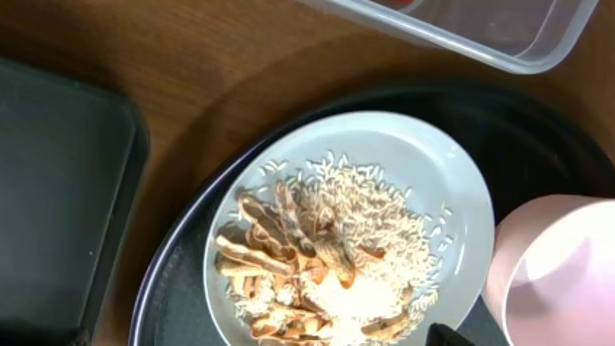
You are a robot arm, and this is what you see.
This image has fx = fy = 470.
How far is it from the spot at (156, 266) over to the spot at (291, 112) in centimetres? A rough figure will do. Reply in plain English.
Roughly 12 centimeters.
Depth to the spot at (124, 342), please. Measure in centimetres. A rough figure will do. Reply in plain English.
The spot at (124, 342) sits about 29 centimeters away.
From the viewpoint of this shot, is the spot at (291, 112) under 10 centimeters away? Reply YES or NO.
NO
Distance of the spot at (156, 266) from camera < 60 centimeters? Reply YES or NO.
YES
